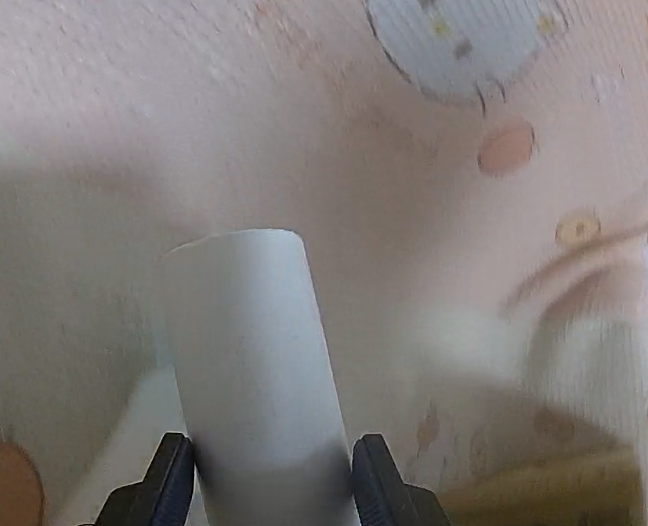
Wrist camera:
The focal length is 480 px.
Query: From where this photo was taken, how far away is the spot at <539, 111>?
1. 18.9 centimeters 2. 37.4 centimeters
Result: 2
Query: From where this photo was taken, how far away is the spot at <481, 105>?
1. 35.3 centimeters 2. 20.0 centimeters
Result: 1
Query: From where this photo was taken, how far away is the spot at <97, 192>?
1. 23.0 centimeters 2. 41.7 centimeters 3. 75.8 centimeters 4. 137.6 centimeters
Result: 1
Query: From where this photo was taken, how far away is the spot at <137, 30>?
1. 36.3 centimeters 2. 20.6 centimeters 3. 63.8 centimeters 4. 112.2 centimeters
Result: 2
Query: From where this photo was taken, how far away is the spot at <521, 23>?
1. 29.3 centimeters 2. 19.8 centimeters
Result: 1
Query: From where this photo was taken, how far away is the spot at <460, 98>?
1. 34.1 centimeters 2. 64.7 centimeters
Result: 1
Query: Find the distance between the spot at <142, 93> and the camera.
1. 12.6 centimeters 2. 6.9 centimeters 3. 22.8 centimeters
Result: 3
